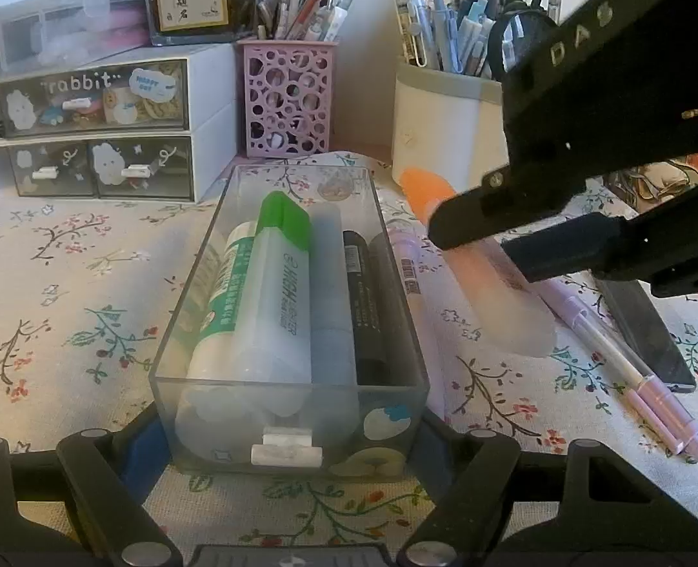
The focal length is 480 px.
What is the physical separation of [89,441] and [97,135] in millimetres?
252

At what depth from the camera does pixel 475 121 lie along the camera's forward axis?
0.282 meters

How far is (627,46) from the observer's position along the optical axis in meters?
0.071

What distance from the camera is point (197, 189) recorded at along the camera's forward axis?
29.2 cm

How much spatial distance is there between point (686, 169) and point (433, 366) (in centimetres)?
27.9

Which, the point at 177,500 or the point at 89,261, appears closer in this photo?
the point at 177,500

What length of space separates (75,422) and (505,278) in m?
0.151

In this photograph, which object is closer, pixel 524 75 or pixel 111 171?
pixel 524 75

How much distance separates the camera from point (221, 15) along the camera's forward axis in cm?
30.2

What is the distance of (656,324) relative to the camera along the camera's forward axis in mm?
220

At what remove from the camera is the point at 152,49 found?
0.292m

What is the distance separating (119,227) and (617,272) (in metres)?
0.256

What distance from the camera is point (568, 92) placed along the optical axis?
3.57 inches

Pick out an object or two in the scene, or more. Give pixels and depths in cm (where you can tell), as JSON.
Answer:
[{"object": "lilac marker", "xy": [406, 266]}, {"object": "pink mesh holder", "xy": [290, 105]}, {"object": "orange highlighter", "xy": [487, 286], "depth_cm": 14.6}, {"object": "dark flat case", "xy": [642, 318], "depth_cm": 22.4}, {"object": "pink-lilac pen", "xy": [629, 382], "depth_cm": 18.4}, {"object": "green highlighter", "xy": [274, 279], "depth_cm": 14.5}]

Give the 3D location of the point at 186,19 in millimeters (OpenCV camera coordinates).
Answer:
(-114, -197, 302)

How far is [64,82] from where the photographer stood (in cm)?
24.7

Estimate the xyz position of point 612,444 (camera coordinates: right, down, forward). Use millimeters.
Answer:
(102, 59, 156)

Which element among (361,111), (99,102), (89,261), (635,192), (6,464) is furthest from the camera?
(361,111)
